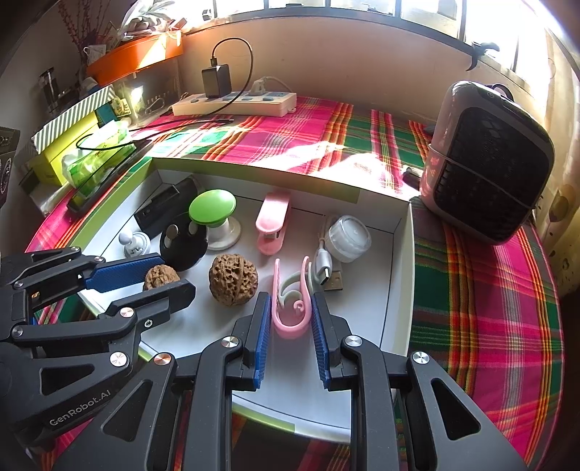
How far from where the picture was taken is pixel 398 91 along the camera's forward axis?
333 millimetres

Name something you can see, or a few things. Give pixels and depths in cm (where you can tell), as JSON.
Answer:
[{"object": "plaid cloth", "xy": [489, 308]}, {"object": "white USB plug", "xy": [326, 270], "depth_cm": 12.5}, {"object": "pink clip", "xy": [290, 326], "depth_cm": 11.5}]

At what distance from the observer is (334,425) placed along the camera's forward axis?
87mm

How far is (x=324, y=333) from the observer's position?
0.08 m

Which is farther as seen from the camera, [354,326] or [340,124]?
[340,124]

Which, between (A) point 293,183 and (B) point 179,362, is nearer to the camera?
(B) point 179,362

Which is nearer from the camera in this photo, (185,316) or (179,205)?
(185,316)

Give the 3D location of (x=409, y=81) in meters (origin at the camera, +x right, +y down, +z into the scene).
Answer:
(0.240, -0.322, 0.307)

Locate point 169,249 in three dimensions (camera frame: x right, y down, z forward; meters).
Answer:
(-0.080, 0.004, 0.135)

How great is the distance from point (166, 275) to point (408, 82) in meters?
0.50

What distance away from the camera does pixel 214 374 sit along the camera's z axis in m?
0.06

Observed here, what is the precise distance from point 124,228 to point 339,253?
7.60 inches

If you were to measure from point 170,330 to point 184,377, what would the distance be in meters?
0.07

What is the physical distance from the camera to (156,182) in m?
0.20

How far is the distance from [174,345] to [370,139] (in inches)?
12.63

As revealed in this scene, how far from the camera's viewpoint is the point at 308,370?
0.11m

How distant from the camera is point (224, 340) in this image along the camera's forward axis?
0.08 m

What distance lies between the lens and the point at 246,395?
0.10m
